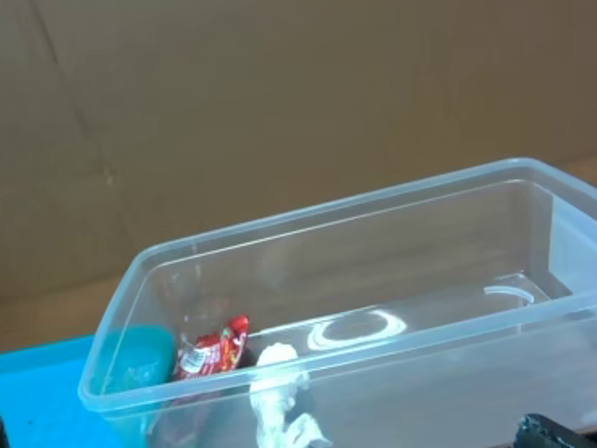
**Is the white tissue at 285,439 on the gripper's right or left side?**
right

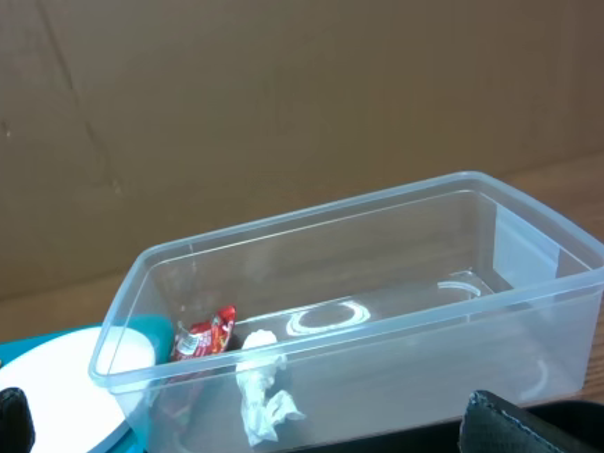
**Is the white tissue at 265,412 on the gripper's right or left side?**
right

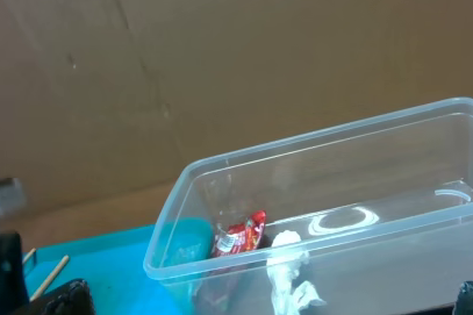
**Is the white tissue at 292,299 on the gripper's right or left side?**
right

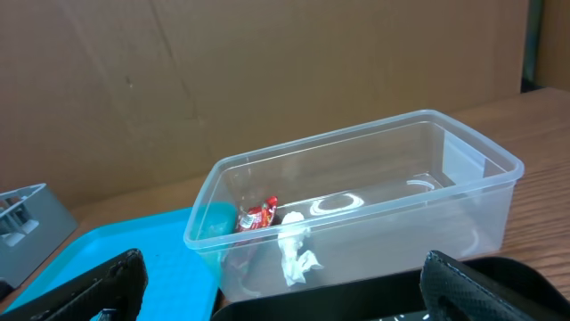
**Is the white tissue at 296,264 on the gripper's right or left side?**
right

